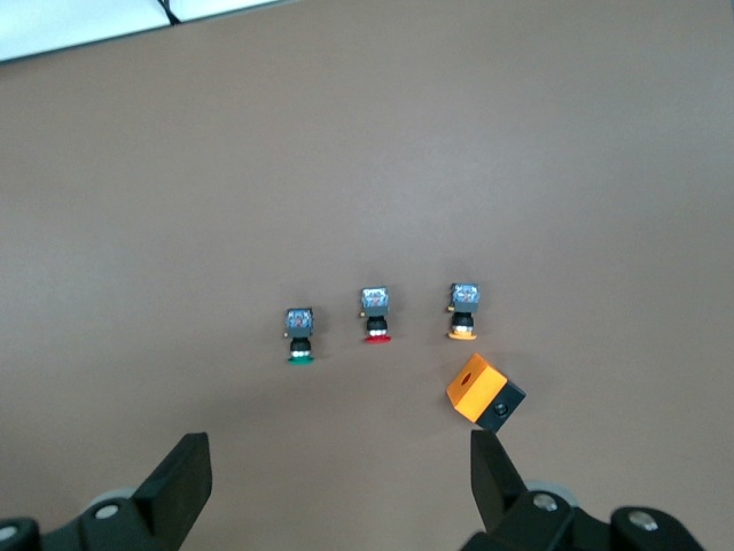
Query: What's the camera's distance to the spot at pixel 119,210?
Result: approx. 63.9 cm
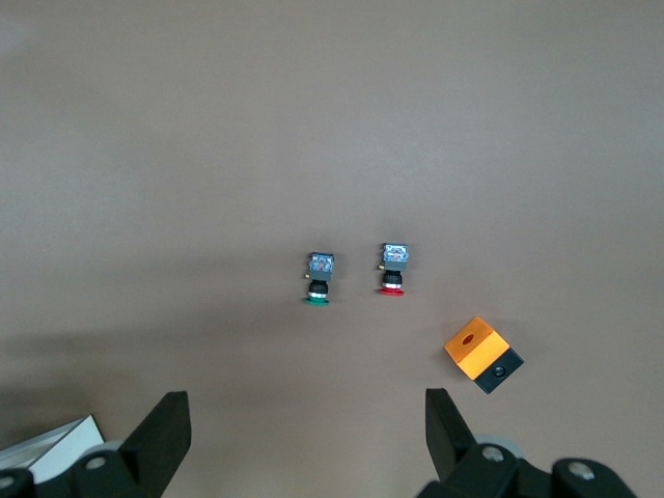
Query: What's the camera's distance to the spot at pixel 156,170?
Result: approx. 60.8 cm
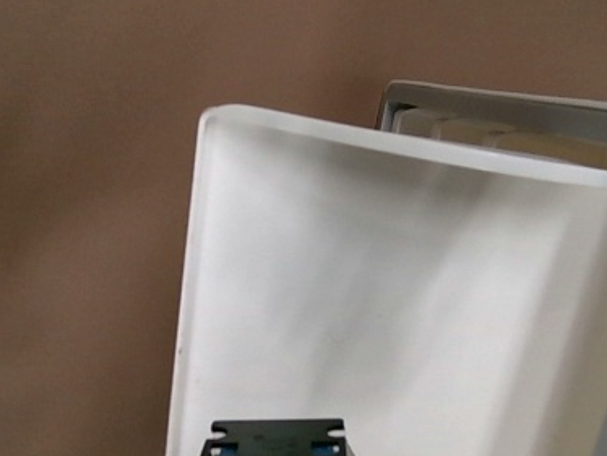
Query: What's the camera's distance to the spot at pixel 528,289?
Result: approx. 23.2 cm
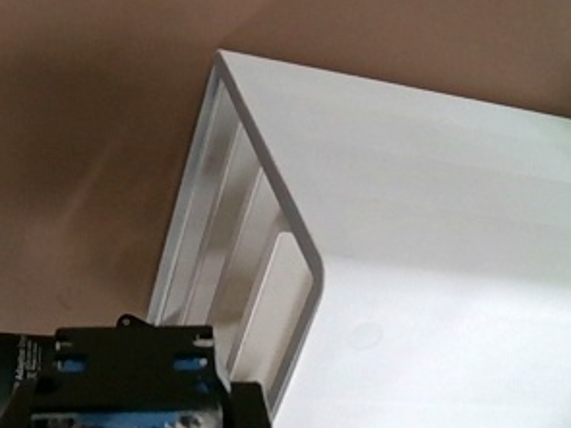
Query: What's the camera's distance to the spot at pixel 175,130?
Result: approx. 59.5 cm
